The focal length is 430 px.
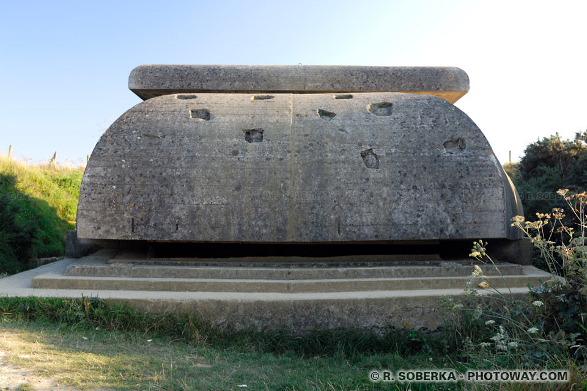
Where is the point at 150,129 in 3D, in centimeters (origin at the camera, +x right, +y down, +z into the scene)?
(-196, -90, 586)

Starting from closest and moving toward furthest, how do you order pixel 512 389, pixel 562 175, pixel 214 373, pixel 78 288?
1. pixel 512 389
2. pixel 214 373
3. pixel 78 288
4. pixel 562 175

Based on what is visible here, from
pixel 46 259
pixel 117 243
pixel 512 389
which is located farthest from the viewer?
pixel 46 259

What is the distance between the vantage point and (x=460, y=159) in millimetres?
5711

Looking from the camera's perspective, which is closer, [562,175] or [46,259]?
[46,259]

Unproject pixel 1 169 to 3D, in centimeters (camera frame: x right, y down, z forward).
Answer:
(-727, -65, 1068)

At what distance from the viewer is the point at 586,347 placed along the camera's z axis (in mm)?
3088

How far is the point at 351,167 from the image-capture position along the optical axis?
561cm

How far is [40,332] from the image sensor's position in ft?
13.3

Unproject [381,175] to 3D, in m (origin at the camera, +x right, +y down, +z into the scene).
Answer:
(1.15, -0.27, 5.57)

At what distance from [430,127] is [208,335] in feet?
13.0

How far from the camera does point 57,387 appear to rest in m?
2.98

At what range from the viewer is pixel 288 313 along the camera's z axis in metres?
4.62

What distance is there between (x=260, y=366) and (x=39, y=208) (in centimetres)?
896

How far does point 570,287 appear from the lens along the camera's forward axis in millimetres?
3459

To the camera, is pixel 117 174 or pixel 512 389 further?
pixel 117 174

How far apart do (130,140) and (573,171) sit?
9.41 m

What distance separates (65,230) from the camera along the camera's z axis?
10797 millimetres

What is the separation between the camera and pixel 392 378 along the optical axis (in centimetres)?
350

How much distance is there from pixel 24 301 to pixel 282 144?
347 centimetres

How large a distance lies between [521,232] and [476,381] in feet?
11.8

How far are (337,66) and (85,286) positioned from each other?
5.28m
